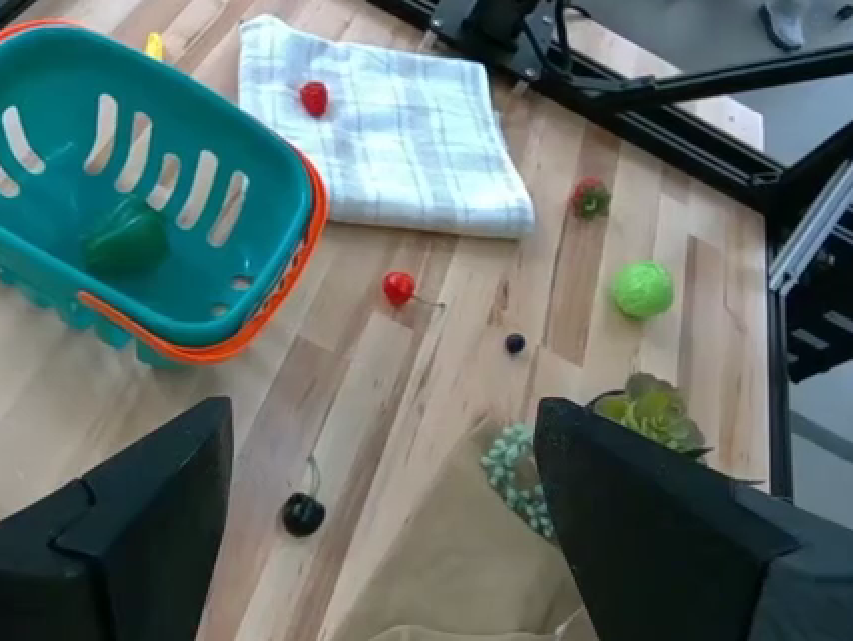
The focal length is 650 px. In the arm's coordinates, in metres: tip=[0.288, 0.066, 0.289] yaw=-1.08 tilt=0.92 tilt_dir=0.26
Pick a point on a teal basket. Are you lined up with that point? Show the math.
Teal basket: pixel (65, 129)
Going straight down, the gripper lands at: (202, 621)
Error right in the image ≈ -0.132 m
Error up in the image ≈ 0.303 m
Image right, in the arm's axes = (cos(yaw), sin(yaw)) = (cos(-1.08), sin(-1.08)) = (0.471, -0.882)
Image up, in the arm's axes = (-sin(yaw), cos(yaw)) = (0.882, 0.471)
Move = error right · image right + error up · image up = -0.132 · (0.471, -0.882) + 0.303 · (0.882, 0.471) = (0.205, 0.259) m
Goal = tip + move = (0.288, 0.066) + (0.205, 0.259) = (0.493, 0.325) m
Distance to move = √(0.205² + 0.259²) = 0.330 m
Lined up (within 0.02 m)? 0.330 ≥ 0.02, so no
